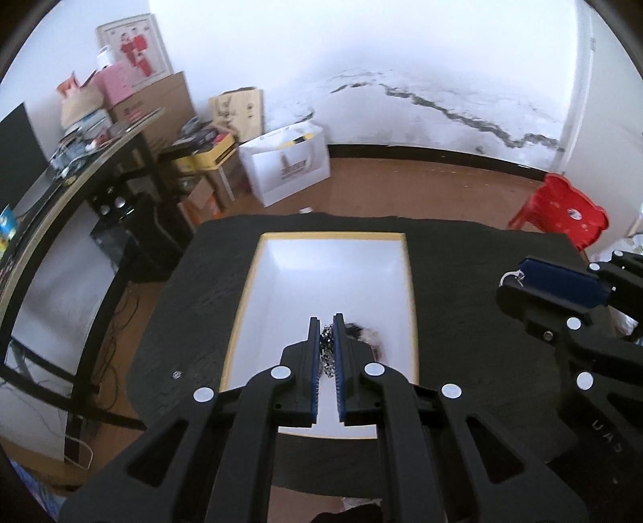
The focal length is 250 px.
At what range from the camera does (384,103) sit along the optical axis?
1.269m

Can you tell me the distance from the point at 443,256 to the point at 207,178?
124.0 cm

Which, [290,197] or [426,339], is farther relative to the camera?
[290,197]

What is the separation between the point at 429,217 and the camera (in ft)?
3.956

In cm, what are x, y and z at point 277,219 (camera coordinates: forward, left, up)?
(61.2, 11.3, 10.6)

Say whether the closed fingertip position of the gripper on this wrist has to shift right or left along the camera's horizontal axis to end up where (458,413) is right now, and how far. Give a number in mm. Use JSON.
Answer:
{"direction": "right", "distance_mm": 41}

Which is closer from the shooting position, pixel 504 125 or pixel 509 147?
pixel 504 125

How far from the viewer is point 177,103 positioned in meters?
1.160

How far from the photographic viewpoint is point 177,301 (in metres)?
0.483

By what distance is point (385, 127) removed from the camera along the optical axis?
54.98 inches

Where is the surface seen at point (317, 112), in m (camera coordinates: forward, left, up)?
(1.375, 0.031, 0.958)

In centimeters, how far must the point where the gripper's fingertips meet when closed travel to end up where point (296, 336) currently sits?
30.4

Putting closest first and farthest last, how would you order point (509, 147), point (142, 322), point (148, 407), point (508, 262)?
1. point (148, 407)
2. point (508, 262)
3. point (142, 322)
4. point (509, 147)

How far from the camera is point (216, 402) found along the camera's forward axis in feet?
0.210

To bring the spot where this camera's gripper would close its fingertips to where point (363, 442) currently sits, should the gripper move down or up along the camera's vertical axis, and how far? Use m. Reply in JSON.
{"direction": "down", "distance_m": 0.238}

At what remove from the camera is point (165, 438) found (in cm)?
4.7

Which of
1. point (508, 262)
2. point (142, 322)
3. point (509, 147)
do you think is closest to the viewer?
point (508, 262)

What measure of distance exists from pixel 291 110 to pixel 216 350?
1.502 metres

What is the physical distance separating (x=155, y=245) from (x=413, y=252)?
1070mm

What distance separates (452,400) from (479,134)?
1.833 meters

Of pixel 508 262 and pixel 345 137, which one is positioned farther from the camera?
pixel 345 137

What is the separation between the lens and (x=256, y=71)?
1157 millimetres

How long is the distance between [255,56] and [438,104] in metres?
1.169

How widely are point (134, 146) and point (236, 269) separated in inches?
25.06

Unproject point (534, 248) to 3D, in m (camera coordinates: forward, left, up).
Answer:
(0.471, -0.560, 0.036)

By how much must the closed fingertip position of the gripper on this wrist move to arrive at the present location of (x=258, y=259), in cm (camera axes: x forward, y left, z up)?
(27.0, 10.6, 3.9)

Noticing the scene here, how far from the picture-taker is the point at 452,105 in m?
1.165
